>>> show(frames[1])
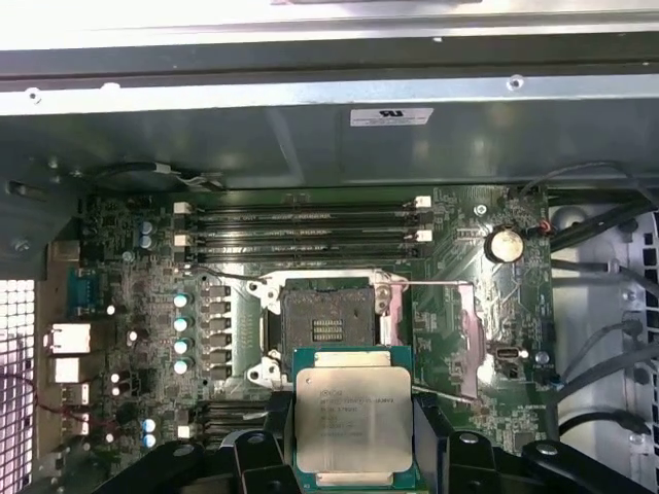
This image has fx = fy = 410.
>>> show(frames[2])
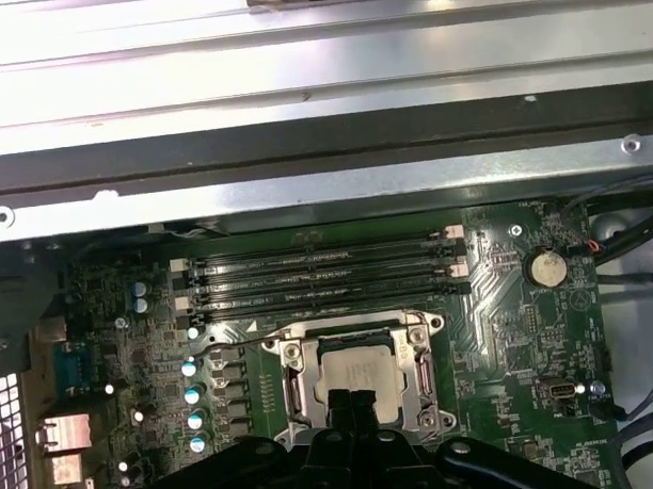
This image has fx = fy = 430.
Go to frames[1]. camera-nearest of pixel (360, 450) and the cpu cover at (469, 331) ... pixel (360, 450)
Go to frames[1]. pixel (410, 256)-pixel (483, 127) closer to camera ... pixel (483, 127)
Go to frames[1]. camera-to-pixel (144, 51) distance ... 11.7 cm
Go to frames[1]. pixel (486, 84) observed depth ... 11.5 cm
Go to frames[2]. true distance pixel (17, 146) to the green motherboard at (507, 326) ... 31.5 cm
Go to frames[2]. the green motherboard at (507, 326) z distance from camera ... 24.0 cm
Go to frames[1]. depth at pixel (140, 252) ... 26.5 cm
